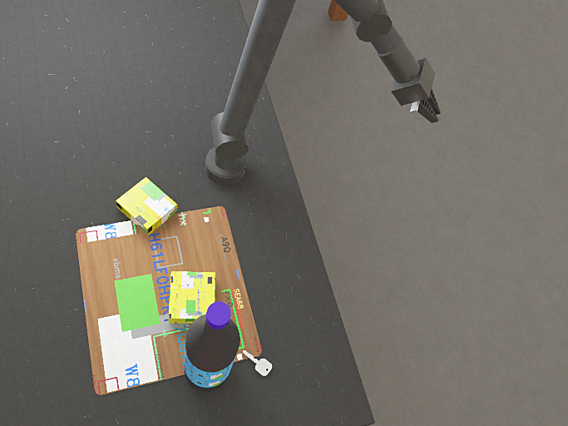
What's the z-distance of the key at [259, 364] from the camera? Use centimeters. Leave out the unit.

93.9

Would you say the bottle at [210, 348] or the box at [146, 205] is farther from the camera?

box

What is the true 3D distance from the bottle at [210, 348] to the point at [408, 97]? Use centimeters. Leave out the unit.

59.8

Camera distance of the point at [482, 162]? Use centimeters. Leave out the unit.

233.1

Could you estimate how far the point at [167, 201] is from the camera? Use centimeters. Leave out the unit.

103.1

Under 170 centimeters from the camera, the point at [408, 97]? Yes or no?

Yes

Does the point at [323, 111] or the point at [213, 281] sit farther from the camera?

point at [323, 111]

